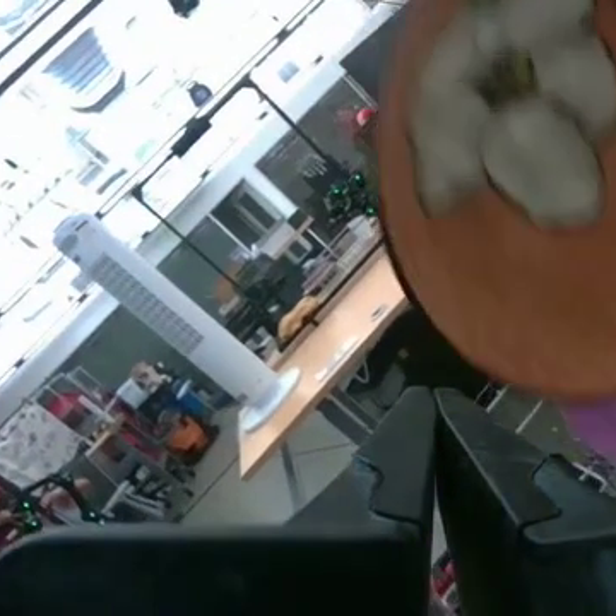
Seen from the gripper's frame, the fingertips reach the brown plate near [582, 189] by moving 7.2 cm to the right, 2.6 cm up and 13.7 cm forward.
